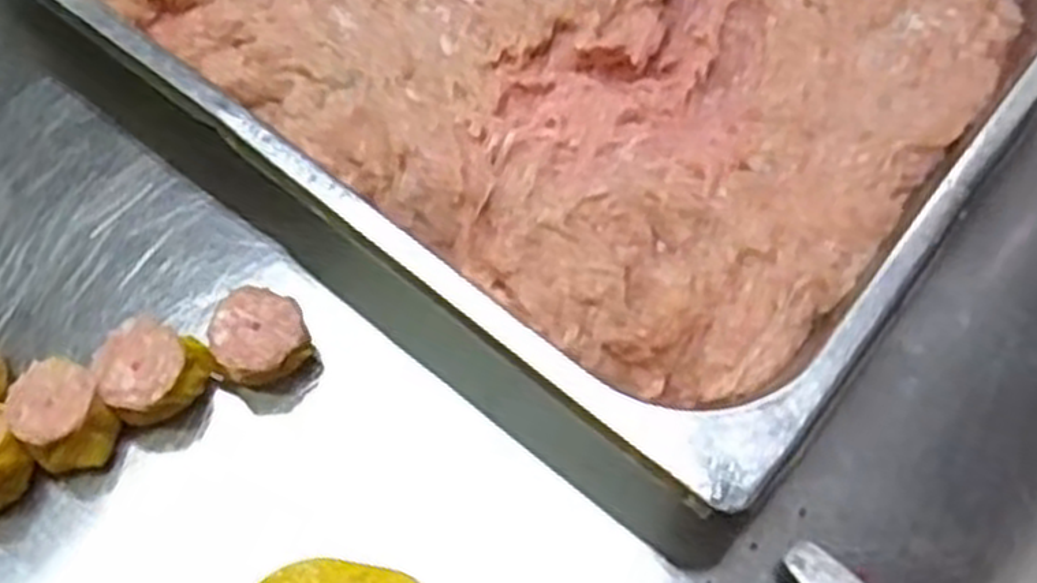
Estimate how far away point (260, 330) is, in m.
0.417
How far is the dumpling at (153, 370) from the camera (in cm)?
43.0
